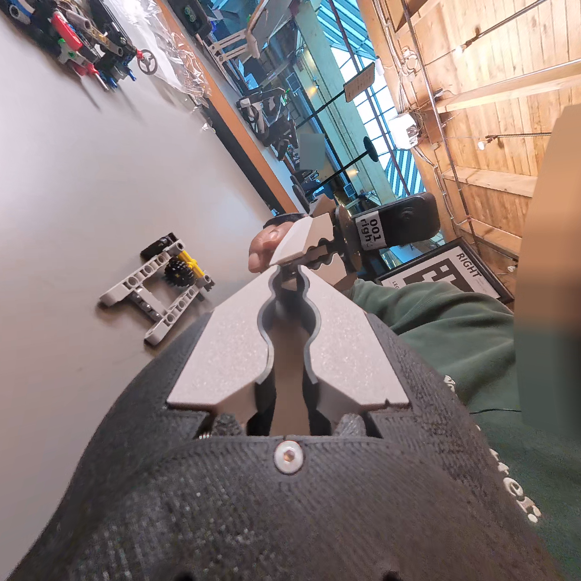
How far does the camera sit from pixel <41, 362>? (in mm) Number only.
102
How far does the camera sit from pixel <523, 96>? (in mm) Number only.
2606
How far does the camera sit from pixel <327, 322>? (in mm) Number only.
91
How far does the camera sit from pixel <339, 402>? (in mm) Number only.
67
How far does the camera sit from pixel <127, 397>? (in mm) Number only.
65
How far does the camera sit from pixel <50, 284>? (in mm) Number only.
120
